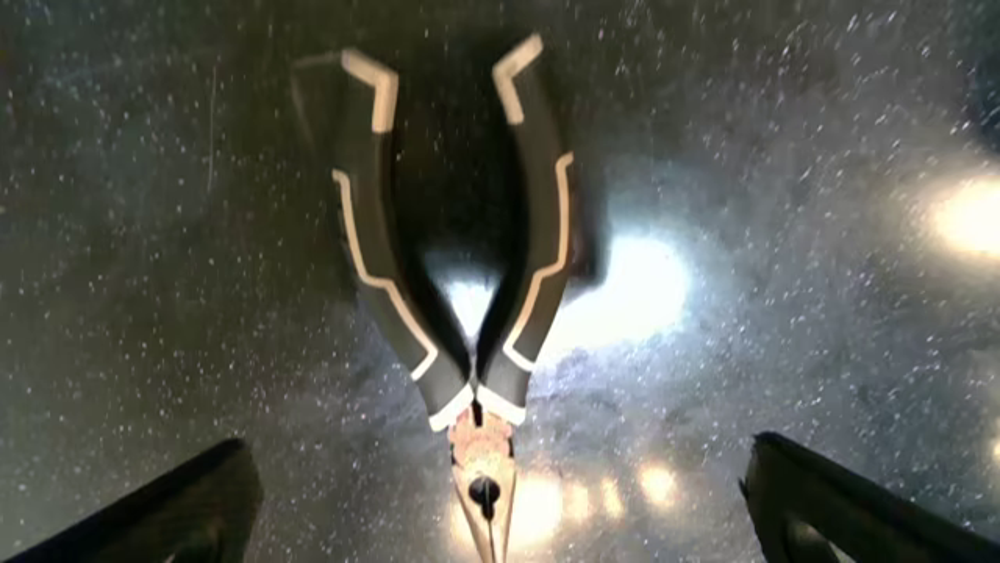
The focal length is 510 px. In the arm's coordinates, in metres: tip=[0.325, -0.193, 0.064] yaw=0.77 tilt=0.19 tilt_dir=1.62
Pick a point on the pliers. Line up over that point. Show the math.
Pliers: pixel (474, 393)
Where the gripper would land: (481, 372)
Error right in the picture ≈ -0.002 m
Error up in the picture ≈ -0.008 m
Picture right, in the arm's axes = (cos(yaw), sin(yaw)) = (cos(0.77), sin(0.77)) = (0.718, 0.696)
Picture up, in the arm's axes = (-sin(yaw), cos(yaw)) = (-0.696, 0.718)
Move = error right * picture right + error up * picture up = -0.002 * (0.718, 0.696) + (-0.008) * (-0.696, 0.718) = (0.004, -0.007) m
Target = tip + move = (0.325, -0.193) + (0.004, -0.007) = (0.329, -0.200) m
Distance to move = sqrt(0.004^2 + (-0.007)^2) = 0.008 m
Lined up already (within 0.02 m)? 0.008 < 0.02, so yes
